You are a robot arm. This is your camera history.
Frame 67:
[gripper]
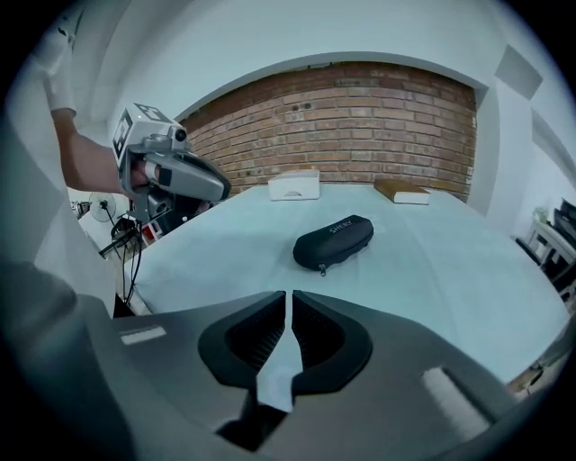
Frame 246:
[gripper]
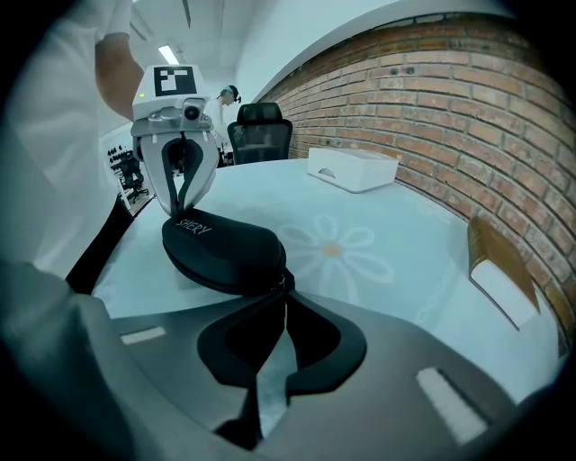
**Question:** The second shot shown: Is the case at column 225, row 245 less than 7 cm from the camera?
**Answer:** nope

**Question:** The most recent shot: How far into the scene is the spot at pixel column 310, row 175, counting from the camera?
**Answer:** around 41.6 cm

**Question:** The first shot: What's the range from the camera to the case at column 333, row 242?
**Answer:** around 19.7 cm

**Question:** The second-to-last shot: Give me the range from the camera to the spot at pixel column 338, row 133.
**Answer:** around 62.3 cm

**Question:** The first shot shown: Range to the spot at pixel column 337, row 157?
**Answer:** around 68.5 cm

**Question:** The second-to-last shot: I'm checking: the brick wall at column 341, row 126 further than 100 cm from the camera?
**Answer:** nope

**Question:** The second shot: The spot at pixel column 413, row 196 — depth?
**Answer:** around 31.6 cm

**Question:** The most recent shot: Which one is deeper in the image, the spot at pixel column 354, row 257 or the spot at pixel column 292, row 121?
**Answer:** the spot at pixel column 292, row 121

